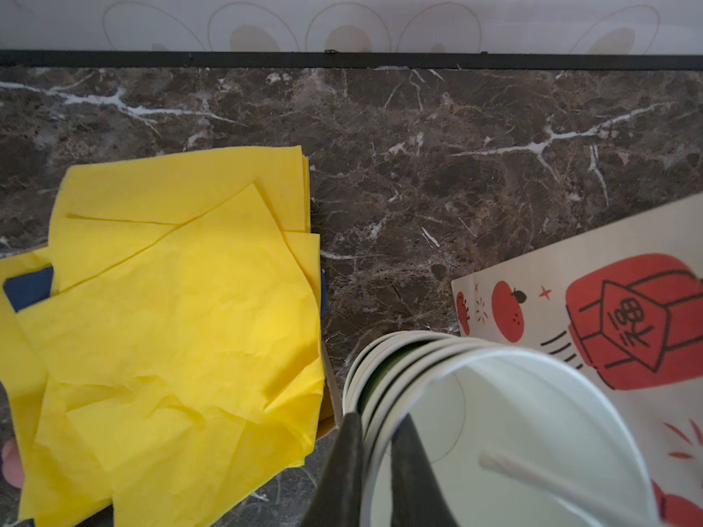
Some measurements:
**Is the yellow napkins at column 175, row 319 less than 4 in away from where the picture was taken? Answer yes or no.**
No.

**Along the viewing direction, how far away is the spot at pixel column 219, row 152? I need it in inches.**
Roughly 9.9 in.

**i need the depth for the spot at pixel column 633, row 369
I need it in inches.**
Roughly 4.2 in.

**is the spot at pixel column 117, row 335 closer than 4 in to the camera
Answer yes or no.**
No.

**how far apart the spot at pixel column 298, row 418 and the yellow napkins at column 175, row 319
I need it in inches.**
Roughly 4.8 in.

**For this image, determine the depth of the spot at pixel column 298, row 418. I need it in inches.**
Roughly 9.1 in.

